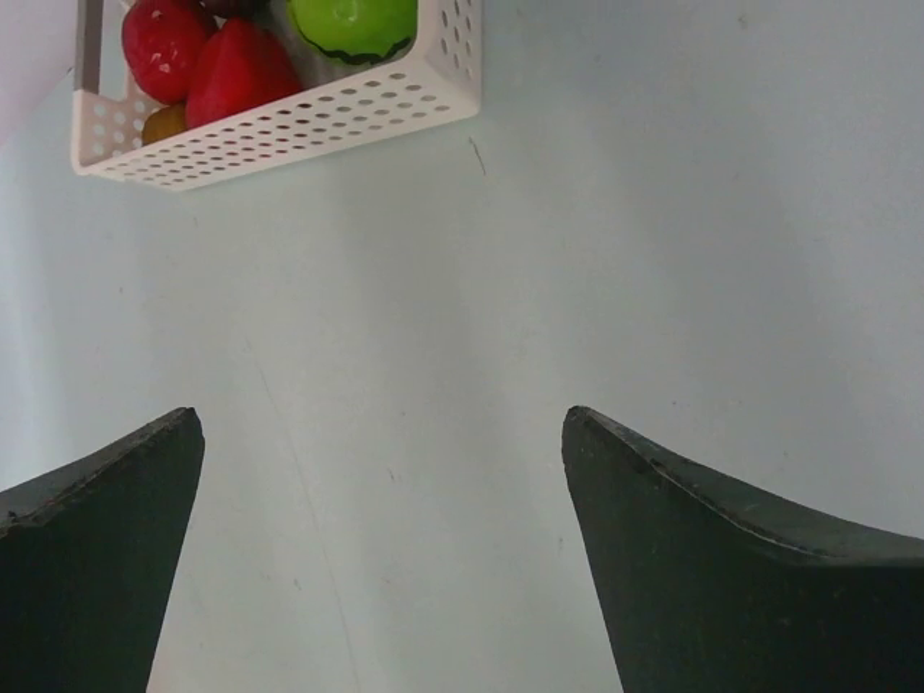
(1) So if I just push forward from here, do I pass within 4 cm of the green ball at (358, 29)?
Solution: Yes
(2) In the direction the gripper is pointing, how far off is the green ball at (358, 29)? A rough figure will do.
Solution: 27 cm
(3) Give me the side offset to the red ball at (155, 46), measured from the fingertips. A rough figure will do.
Solution: Left 16 cm
(4) In this picture, how far from the camera is the red ball at (155, 46)? A rough figure will do.
Solution: 42 cm
